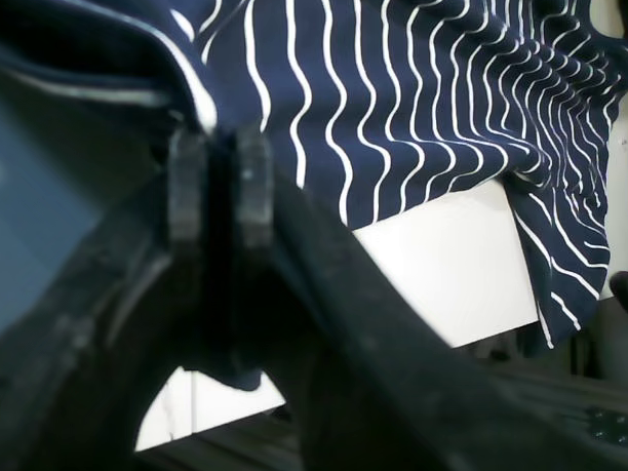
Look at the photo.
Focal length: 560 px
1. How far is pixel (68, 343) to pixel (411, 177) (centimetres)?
25.2 centimetres
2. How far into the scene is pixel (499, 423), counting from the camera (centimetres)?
5.9 centimetres
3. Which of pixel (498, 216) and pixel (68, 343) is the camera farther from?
pixel (498, 216)
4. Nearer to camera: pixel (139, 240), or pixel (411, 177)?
pixel (139, 240)
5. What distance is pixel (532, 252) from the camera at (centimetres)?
43.5 centimetres
